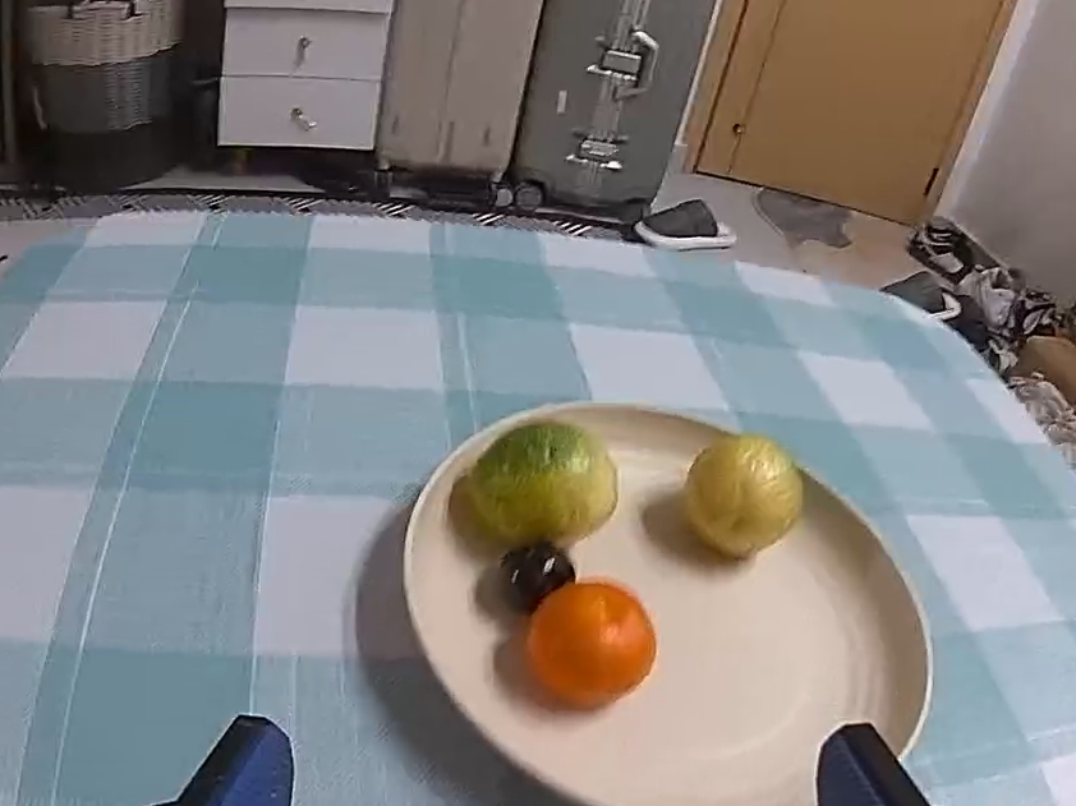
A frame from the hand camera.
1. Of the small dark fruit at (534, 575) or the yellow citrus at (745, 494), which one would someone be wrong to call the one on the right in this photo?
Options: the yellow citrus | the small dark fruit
the small dark fruit
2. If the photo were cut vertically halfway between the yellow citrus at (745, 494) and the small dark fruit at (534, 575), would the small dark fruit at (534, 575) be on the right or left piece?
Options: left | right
left
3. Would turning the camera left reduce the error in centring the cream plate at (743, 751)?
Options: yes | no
no
